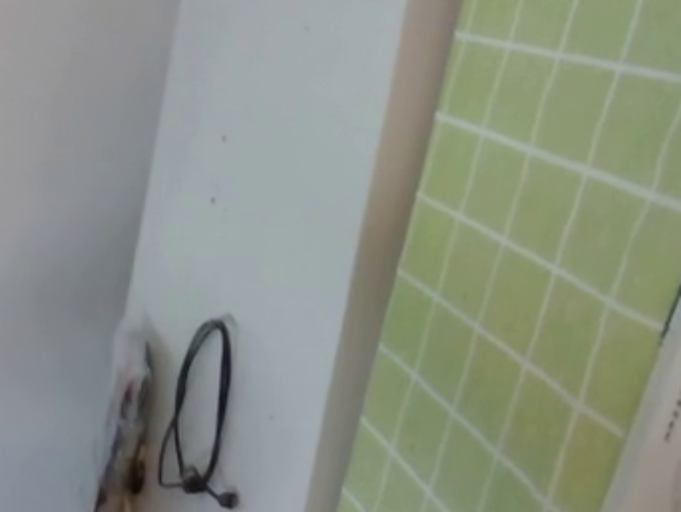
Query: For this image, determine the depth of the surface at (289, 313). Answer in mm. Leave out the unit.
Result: 764
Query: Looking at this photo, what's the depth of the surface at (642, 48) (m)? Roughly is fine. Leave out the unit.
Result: 0.44
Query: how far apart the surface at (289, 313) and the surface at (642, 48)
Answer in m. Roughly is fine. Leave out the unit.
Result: 0.37
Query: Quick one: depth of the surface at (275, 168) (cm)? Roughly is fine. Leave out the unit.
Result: 84
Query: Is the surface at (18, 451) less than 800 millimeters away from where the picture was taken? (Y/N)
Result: N
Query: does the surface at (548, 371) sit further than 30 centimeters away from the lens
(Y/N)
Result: Y
